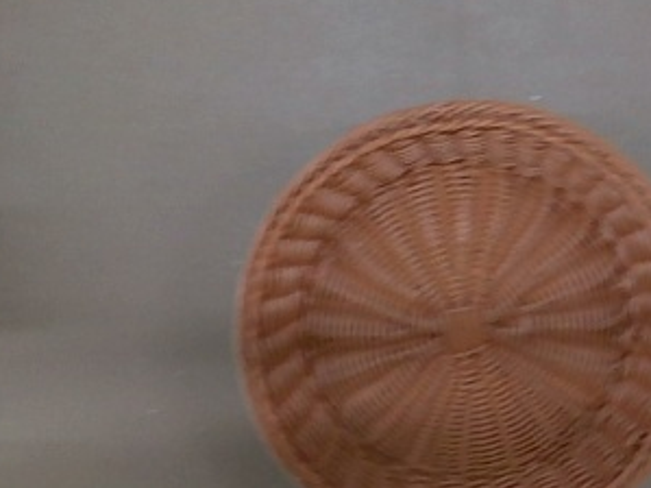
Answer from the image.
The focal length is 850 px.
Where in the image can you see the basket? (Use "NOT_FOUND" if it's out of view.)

(471, 325)

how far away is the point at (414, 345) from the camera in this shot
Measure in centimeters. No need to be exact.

It's 57 cm away.

